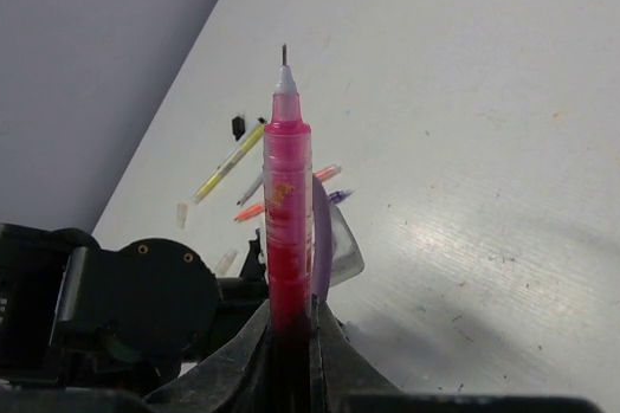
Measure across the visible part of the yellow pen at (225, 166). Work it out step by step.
Actual span ≈ 14.4 cm
Opposite edges: (194, 202), (266, 120)
Apparent span = √((266 − 194)² + (202 − 120)²) = 109 px
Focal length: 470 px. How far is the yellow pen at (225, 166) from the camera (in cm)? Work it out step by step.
Depth = focal length × actual span ÷ apparent span = 470 × 14.4 ÷ 109 = 62.1 cm
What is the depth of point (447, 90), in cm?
42.8
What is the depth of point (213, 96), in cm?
66.9
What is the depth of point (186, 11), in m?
0.773
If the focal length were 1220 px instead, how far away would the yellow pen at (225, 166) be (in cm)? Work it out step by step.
Depth = focal length × actual span ÷ apparent span = 1220 × 14.4 ÷ 109 = 161.2 cm
